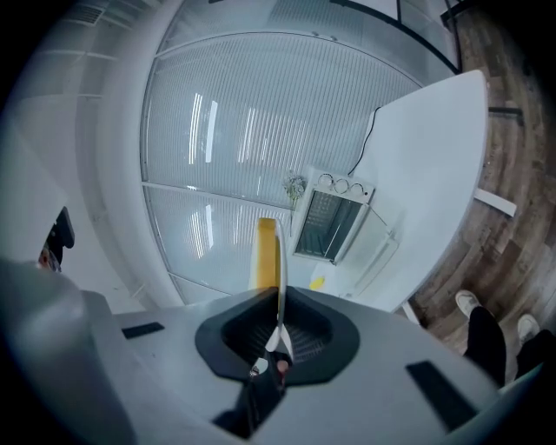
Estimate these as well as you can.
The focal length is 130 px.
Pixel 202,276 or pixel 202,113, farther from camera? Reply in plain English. It's pixel 202,276.
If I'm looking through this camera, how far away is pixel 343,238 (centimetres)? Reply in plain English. I'd estimate 55.6 cm.
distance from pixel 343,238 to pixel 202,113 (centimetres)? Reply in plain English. Just about 101.0 cm.
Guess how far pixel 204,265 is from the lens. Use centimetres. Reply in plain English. I'd estimate 107.8 cm.
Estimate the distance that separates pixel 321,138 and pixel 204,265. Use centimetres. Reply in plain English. They're about 132.7 cm apart.
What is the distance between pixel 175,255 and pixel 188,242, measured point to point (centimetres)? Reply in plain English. Looks like 33.4 cm.
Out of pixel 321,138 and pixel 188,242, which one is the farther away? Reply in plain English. Pixel 188,242, I'd say.
